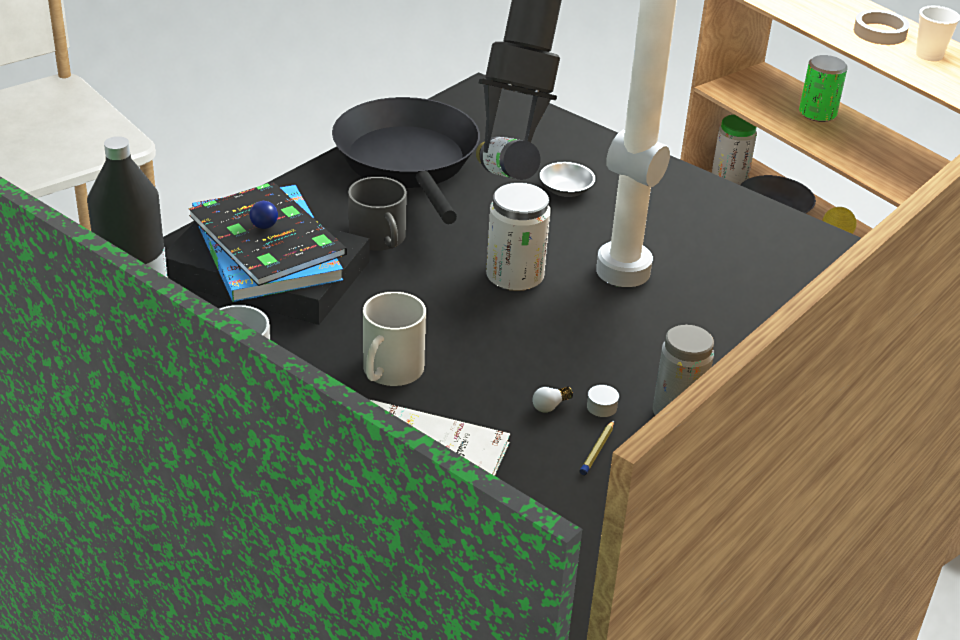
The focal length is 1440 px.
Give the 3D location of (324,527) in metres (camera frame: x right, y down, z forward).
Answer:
(-0.143, 0.191, 1.326)

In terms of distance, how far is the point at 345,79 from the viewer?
13.991 ft

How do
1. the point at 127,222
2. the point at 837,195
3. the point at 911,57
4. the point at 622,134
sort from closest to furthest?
the point at 127,222 → the point at 622,134 → the point at 911,57 → the point at 837,195

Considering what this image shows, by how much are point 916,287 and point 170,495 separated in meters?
0.83

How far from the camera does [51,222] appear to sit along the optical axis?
4.627 feet

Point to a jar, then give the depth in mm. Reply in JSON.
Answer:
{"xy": [682, 362], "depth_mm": 1796}

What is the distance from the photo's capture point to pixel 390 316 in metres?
1.93

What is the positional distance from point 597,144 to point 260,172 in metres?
1.61

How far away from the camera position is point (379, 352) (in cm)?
187.3

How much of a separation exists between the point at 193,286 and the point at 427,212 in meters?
0.40

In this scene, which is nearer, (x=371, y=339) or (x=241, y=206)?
(x=371, y=339)

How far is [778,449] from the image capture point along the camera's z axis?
1.43 metres

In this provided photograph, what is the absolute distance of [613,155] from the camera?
2.00 m

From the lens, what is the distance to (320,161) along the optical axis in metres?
2.34

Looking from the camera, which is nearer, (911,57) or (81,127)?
(911,57)

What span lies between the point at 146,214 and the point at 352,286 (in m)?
0.38

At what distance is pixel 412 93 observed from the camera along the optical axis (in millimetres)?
4216

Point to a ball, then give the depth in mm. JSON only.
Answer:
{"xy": [263, 214], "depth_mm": 2019}

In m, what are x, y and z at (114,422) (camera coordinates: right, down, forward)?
(-0.382, 0.107, 1.510)
